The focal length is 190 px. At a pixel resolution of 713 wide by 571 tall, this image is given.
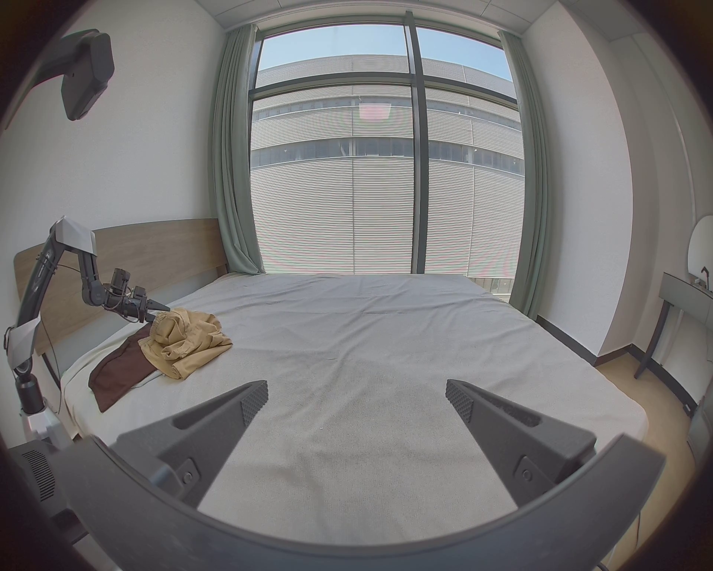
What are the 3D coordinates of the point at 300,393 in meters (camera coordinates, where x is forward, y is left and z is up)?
(0.404, 0.130, -0.251)

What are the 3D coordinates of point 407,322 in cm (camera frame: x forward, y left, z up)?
(72.4, -19.8, -14.4)

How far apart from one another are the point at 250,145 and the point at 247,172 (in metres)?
0.31

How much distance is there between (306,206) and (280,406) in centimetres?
142.7

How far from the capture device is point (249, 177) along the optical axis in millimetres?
1276

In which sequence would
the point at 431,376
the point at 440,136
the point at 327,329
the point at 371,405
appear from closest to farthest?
the point at 371,405 → the point at 431,376 → the point at 327,329 → the point at 440,136

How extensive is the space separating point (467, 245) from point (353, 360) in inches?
54.34

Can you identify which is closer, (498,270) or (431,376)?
(431,376)

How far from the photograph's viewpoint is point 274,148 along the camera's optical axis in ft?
4.31

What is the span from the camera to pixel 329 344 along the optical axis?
596 mm

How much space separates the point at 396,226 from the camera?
1.51 m

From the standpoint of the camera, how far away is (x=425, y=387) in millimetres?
405

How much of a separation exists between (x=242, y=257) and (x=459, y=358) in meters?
1.57

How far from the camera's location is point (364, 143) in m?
1.32

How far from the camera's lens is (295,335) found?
2.110 feet

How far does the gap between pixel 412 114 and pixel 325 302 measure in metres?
1.65

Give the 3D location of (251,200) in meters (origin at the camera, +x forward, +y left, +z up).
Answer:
(1.418, 0.874, 0.709)

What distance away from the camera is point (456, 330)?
2.136ft

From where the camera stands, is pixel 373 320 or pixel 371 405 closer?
pixel 371 405

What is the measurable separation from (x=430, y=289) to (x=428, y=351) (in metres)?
0.62

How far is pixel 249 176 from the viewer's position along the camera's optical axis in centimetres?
127.6

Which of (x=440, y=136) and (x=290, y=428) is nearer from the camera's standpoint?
(x=290, y=428)

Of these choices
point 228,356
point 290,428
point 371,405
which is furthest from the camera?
point 228,356
